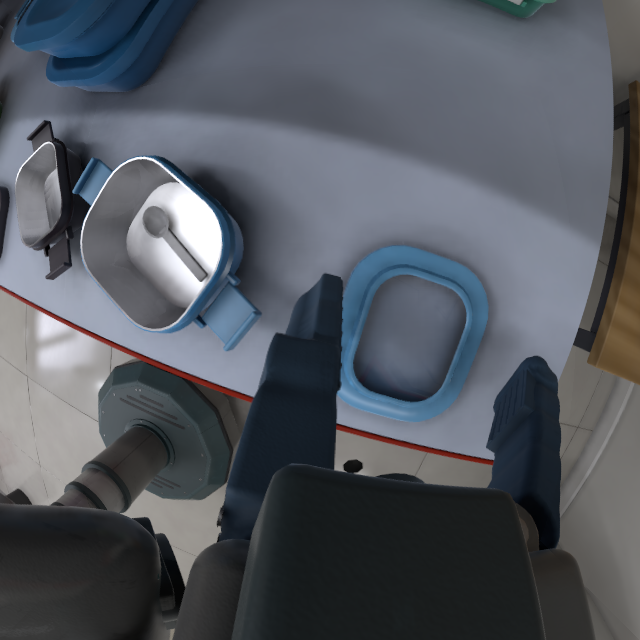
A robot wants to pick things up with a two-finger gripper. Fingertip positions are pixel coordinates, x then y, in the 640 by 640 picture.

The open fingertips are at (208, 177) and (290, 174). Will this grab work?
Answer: No

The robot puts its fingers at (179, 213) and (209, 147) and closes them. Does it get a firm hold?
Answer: Yes

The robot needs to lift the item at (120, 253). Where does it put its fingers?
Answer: [[175, 335], [250, 204]]

